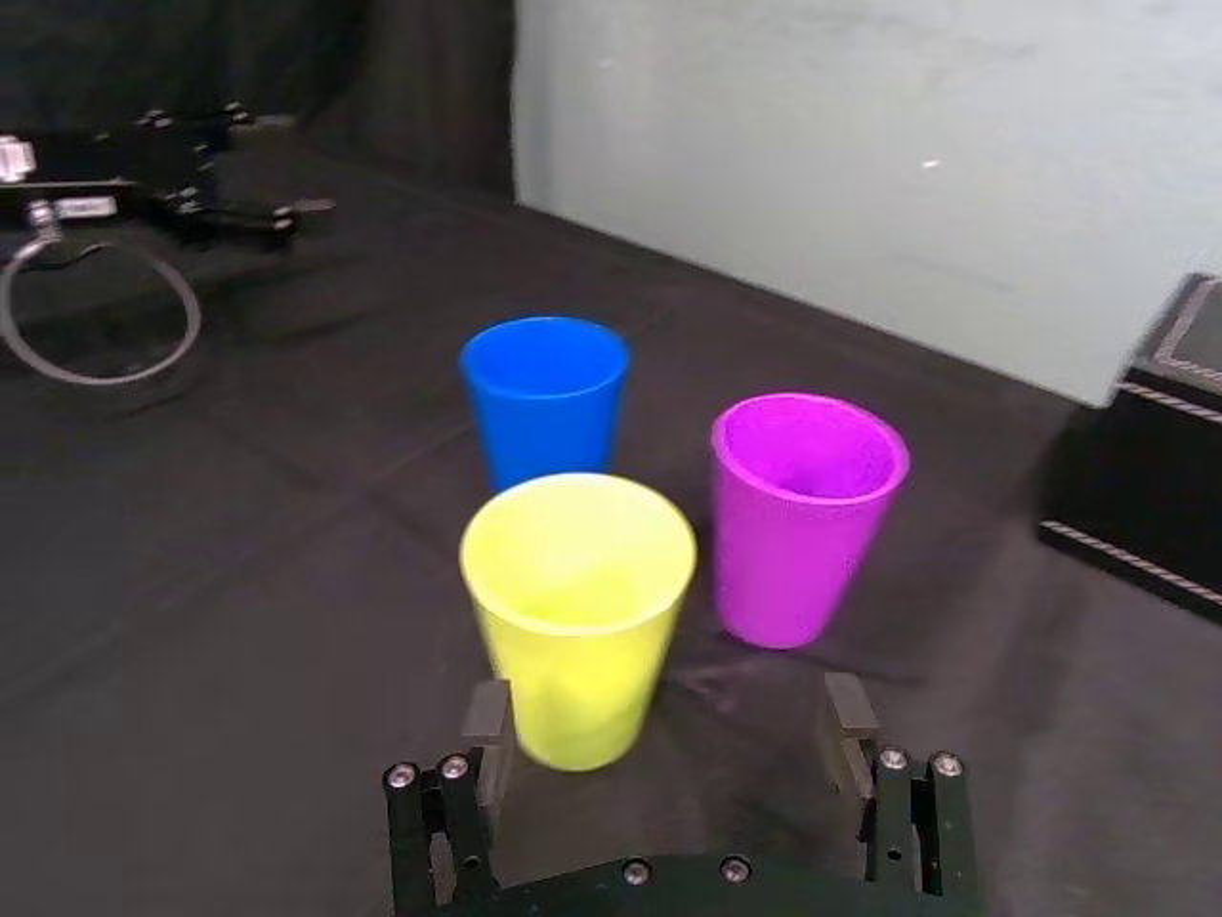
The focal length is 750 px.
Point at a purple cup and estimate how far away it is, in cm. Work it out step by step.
Position in the image: (808, 469)
Edge pixels: (810, 396), (810, 640)
Size in pixels = 640 - 396 = 244 px
Real size ≈ 9.2 cm
Distance = focal length · real size / size in pixels = 750 · 9.2 / 244 = 28.3 cm
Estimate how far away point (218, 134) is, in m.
0.415
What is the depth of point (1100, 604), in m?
0.316
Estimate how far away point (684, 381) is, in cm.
44.5
